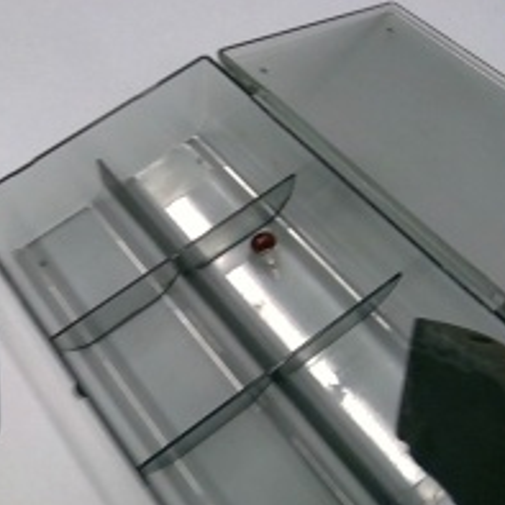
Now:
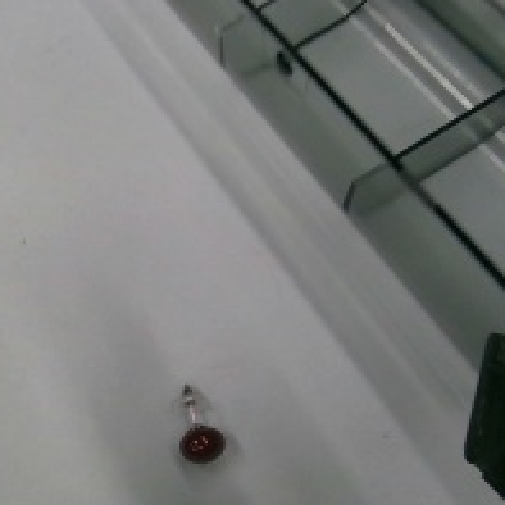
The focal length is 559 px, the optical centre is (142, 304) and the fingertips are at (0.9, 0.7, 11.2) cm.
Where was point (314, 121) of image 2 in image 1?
[121, 395]
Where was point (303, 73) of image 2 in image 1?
[113, 356]
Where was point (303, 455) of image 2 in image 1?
out of view
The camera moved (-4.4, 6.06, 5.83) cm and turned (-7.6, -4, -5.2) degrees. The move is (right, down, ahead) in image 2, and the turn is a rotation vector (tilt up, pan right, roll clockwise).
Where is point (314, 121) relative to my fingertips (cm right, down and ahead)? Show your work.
Match in image 1: (121, 395)
Lens distortion: small
With the camera's turn undone = (121, 395) rotated by (7.6, 4, 5.2) degrees = (155, 320)
Parallax in y = 320 - 121 = 199 px
Pixels from centre = 320 - 304 = 16 px
Depth = (focal length * move down - pixels from centre * move ahead) / parallax = (559 * 6.06 - 16 * 5.83) / 199 = (3387.54 - 93.28) / 199 = 3294.26 / 199 = 16.6 cm
Right of the camera = (x - centre x) * depth / focal length = (314 - 142) * 16.6 / 559 = 5.1 cm
Down from the camera = (y - centre y) * depth / focal length = (121 - 304) * 16.6 / 559 = -5.4 cm
From the fingertips = (right, down, depth) - fingertips = (5.1, -5.4, 16.6) - (0.9, 0.7, 11.2) = (4.2, -6.1, 5.4) cm
Between the fingers? no
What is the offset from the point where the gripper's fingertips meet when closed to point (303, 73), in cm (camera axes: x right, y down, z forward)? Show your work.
Match in image 1: (113, 356)
Lens distortion: small
With the camera's turn undone = (113, 356) rotated by (7.6, 4, 5.2) degrees = (151, 281)
Parallax in y = 281 - 73 = 208 px
Pixels from centre = 281 - 304 = -23 px
Depth = (focal length * move down - pixels from centre * move ahead) / parallax = (559 * 6.06 - (-23) * 5.83) / 208 = (3387.54 - (-134.09)) / 208 = 3521.63 / 208 = 16.9 cm
Right of the camera = (x - centre x) * depth / focal length = (303 - 142) * 16.9 / 559 = 4.9 cm
Down from the camera = (y - centre y) * depth / focal length = (73 - 304) * 16.9 / 559 = -7.0 cm
From the fingertips = (right, down, depth) - fingertips = (4.9, -7.0, 16.9) - (0.9, 0.7, 11.2) = (4.0, -7.7, 5.7) cm
Between the fingers? no
